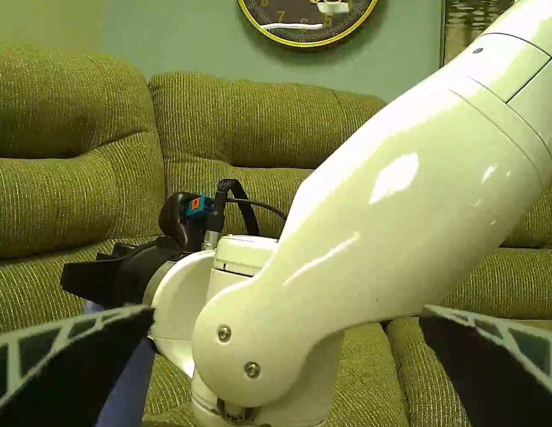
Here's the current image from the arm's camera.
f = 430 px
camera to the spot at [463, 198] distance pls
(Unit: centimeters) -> Around 17.9cm.
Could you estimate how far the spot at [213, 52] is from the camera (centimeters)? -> Around 173.6cm.
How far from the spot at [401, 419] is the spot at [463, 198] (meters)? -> Around 0.605m.
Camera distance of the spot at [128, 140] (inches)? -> Around 38.8in.
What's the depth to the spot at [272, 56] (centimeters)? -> Around 169.3cm.
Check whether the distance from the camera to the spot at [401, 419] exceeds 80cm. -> Nope.
